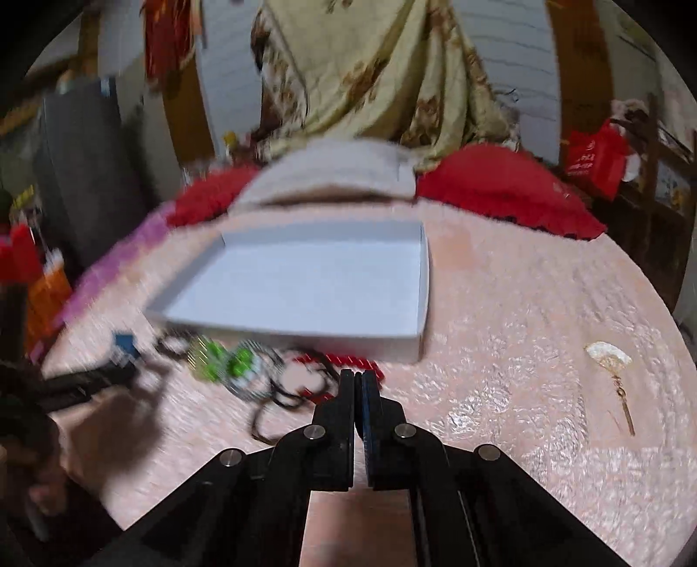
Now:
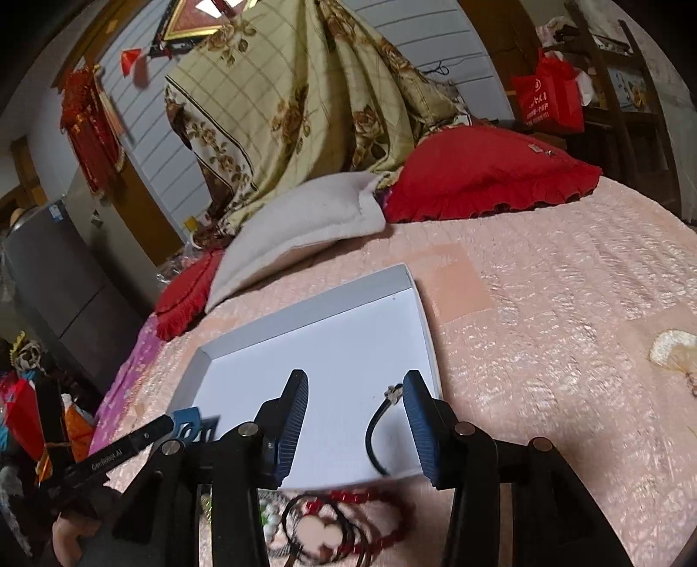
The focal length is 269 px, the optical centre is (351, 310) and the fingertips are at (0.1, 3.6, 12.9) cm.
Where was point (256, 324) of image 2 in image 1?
[277, 230]
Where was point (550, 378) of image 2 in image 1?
[506, 329]
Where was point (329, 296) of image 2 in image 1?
[351, 226]
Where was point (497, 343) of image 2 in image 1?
[473, 294]
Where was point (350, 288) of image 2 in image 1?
[371, 225]
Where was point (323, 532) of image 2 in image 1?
[305, 378]
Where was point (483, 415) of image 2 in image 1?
[451, 332]
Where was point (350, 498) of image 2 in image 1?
[340, 361]
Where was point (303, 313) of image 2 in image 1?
[325, 231]
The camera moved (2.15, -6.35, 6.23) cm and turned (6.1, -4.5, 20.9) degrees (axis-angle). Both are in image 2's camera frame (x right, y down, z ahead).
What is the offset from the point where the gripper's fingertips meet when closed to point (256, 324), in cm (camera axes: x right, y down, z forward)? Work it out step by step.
Same point in image 1: (277, 230)
Lens distortion: too large to triangulate
Depth ~ 34.1 cm
Right of the camera ~ -12.5 cm
Down from the camera ~ 1.9 cm
Offset = (right, down, depth) - fingertips = (-12.5, 1.9, 34.1) - (0.1, 3.6, 12.9) = (-12.6, -1.7, 21.2) cm
Would closing now pinch that exact spot? no
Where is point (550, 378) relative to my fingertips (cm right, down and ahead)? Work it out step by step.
Same point in image 1: (506, 329)
Lens distortion: too large to triangulate
Depth ~ 14.2 cm
Right of the camera ~ 13.6 cm
Down from the camera ~ 4.7 cm
Offset = (right, down, depth) - fingertips = (13.6, 4.7, 14.2) - (0.1, 3.6, 12.9) = (13.5, 1.1, 1.3) cm
Would closing now pinch that exact spot? no
